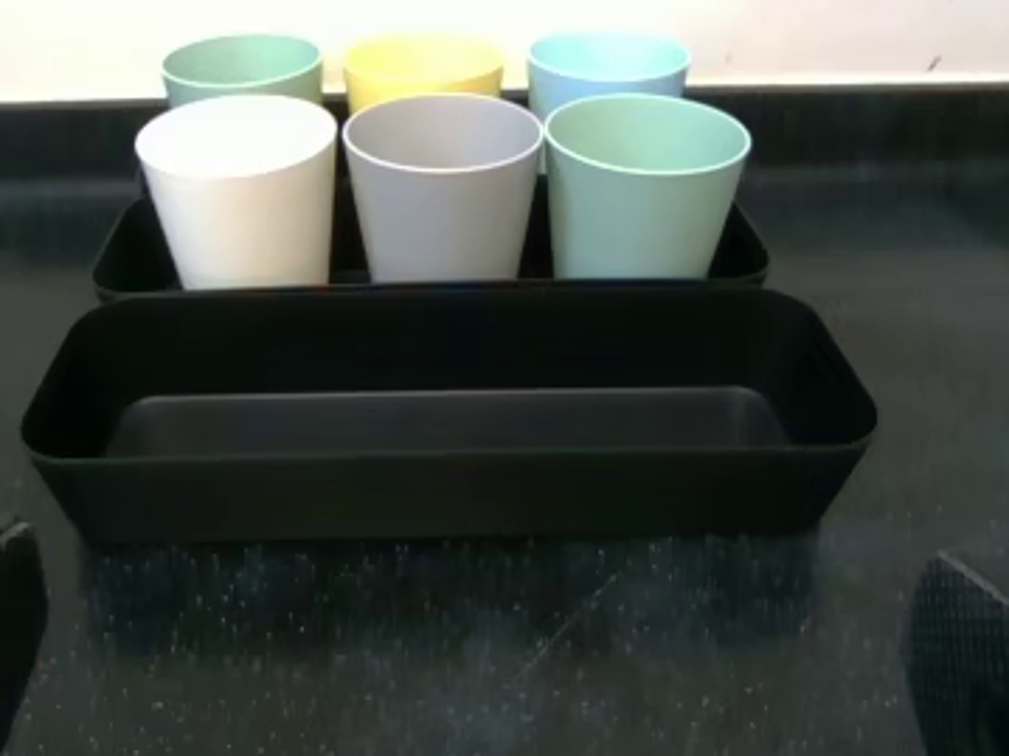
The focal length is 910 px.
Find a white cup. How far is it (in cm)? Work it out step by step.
Pixel: (262, 133)
Endpoints: (236, 96), (236, 285)
Apparent span = 285 - 96 = 189 px
Physical span: about 7.7 cm
Distance = focal length * physical span / apparent span = 910 * 7.7 / 189 = 37.1 cm
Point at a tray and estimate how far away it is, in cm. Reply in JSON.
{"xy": [420, 408], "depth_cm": 34.2}
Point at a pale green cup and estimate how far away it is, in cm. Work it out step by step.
Pixel: (630, 181)
Endpoints: (549, 185), (737, 185)
Apparent span = 737 - 549 = 188 px
Physical span: about 6.7 cm
Distance = focal length * physical span / apparent span = 910 * 6.7 / 188 = 32.4 cm
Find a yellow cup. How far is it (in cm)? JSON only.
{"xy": [400, 54], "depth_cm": 43.6}
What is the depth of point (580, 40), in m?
0.440
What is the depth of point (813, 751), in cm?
23.1
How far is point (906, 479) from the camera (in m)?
0.313
